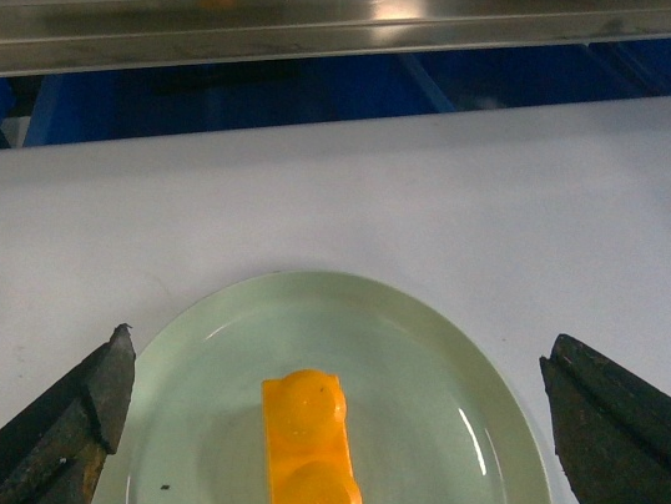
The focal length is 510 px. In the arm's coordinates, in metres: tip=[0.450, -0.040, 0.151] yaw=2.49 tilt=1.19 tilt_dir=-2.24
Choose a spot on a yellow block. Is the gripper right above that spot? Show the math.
Yellow block: pixel (312, 454)
Where the gripper would land: (316, 468)
Gap right in the image ≈ -0.001 m
Gap up in the image ≈ 0.005 m
Image right, in the arm's axes = (cos(yaw), sin(yaw)) = (cos(2.49), sin(2.49)) = (-0.795, 0.606)
Image up, in the arm's axes = (-sin(yaw), cos(yaw)) = (-0.606, -0.795)
Move = gap right * image right + gap up * image up = -0.001 * (-0.795, 0.606) + 0.005 * (-0.606, -0.795) = (-0.002, -0.005) m
New position = tip + move = (0.450, -0.040) + (-0.002, -0.005) = (0.448, -0.045) m
Length of the move = sqrt((-0.002)^2 + (-0.005)^2) = 0.005 m
Lined up (within 0.02 m)? 0.005 < 0.02, so yes
